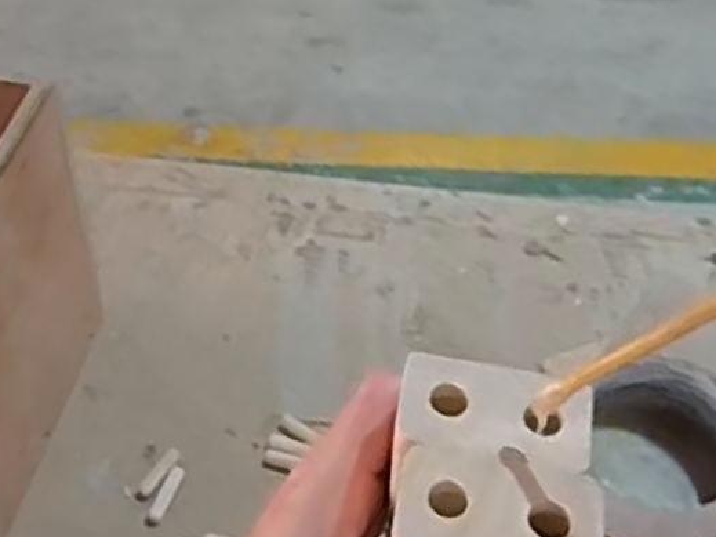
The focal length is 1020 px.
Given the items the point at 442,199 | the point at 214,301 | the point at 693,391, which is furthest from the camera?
the point at 442,199

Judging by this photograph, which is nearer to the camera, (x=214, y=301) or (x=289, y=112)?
(x=214, y=301)

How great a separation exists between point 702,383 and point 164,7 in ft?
6.866

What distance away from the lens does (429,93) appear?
2.235 meters

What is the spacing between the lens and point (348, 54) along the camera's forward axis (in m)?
2.292

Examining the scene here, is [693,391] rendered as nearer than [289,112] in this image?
Yes

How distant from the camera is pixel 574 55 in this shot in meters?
2.391

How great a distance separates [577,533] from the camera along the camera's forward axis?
0.838ft

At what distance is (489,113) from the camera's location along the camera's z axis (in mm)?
2252

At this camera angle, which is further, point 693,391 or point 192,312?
point 192,312

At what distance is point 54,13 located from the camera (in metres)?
2.402

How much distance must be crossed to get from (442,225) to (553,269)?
3.72 inches

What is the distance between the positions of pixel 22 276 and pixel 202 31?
182.7cm

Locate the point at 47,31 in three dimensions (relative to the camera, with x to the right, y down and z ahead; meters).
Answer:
(-0.750, -0.574, 2.368)

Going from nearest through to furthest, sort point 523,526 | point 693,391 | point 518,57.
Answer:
point 523,526 < point 693,391 < point 518,57

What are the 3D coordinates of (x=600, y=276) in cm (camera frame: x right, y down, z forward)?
(18.4, 0.5, 83.9)

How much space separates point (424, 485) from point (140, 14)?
2.294 meters

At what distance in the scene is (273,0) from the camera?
2.423 metres

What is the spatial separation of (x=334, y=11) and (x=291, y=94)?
315 mm

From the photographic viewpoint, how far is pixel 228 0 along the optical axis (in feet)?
7.951

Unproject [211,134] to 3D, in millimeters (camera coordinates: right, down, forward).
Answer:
(-316, -287, 2147)

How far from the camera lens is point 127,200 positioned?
861mm

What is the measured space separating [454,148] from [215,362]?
1308mm
